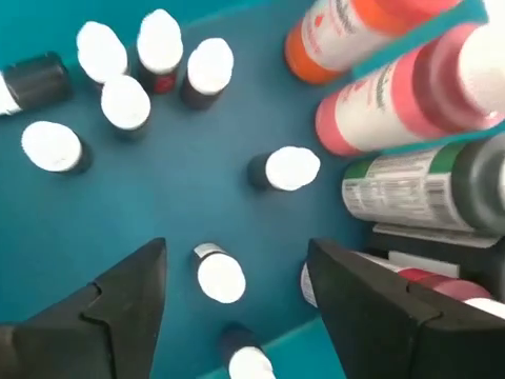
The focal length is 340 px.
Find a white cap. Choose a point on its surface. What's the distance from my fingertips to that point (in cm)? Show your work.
Where the fingertips would meet: pixel (238, 249), depth ≈ 10.9 cm
White cap: pixel (51, 142), depth ≈ 12.0 cm
Forward = object depth - fingertip depth = 12.0 - 10.9 = 1.1 cm
Right of the fingertips ≈ -6.5 cm
Down from the fingertips ≈ -3.6 cm
Total distance = √(forward² + right² + down²) = √(1.1² + (-6.5)² + (-3.6)²) = 7.5 cm
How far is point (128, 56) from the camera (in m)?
0.17
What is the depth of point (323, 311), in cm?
9.6
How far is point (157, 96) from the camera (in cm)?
16.9
